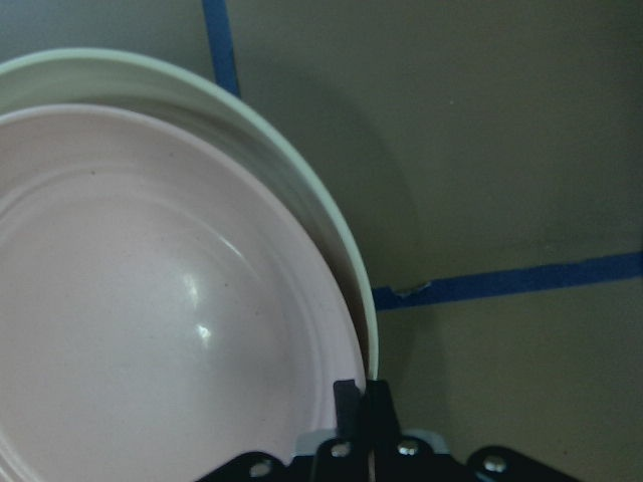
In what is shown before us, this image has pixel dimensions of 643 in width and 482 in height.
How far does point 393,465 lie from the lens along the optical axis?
0.352 feet

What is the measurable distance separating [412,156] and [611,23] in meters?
0.087

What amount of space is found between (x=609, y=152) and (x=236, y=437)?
18.6 centimetres

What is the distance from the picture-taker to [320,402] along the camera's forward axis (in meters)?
0.180

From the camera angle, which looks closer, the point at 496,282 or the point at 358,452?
the point at 358,452

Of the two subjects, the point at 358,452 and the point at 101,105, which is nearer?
the point at 358,452

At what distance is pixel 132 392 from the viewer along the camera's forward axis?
198 millimetres

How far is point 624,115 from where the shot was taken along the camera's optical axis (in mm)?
175

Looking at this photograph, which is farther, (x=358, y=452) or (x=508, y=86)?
(x=508, y=86)

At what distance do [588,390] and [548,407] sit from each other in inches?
0.67

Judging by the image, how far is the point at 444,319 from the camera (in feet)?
0.633

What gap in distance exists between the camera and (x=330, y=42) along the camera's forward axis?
190 mm

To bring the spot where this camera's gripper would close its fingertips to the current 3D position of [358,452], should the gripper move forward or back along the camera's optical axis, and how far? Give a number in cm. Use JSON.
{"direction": "back", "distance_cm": 4.8}

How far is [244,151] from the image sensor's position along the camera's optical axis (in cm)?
18.2

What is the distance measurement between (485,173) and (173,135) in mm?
120

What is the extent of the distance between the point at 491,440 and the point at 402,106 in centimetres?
14.3

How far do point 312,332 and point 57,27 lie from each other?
0.179m

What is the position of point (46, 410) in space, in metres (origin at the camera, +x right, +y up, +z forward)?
(-0.120, -0.072, 0.200)

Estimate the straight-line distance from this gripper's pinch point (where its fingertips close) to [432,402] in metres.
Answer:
0.051

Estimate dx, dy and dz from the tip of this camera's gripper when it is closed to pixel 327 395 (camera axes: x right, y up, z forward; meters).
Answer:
(-0.011, -0.001, 0.018)

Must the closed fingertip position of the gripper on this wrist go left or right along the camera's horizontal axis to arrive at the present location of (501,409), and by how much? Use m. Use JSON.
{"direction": "right", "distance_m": 0.061}

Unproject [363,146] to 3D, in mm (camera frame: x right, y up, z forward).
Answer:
(16, 40, 192)

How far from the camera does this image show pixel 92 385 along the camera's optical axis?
0.199 metres

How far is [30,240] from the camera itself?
189 mm

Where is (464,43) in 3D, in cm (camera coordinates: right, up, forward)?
(5.5, 7.8, 18.2)
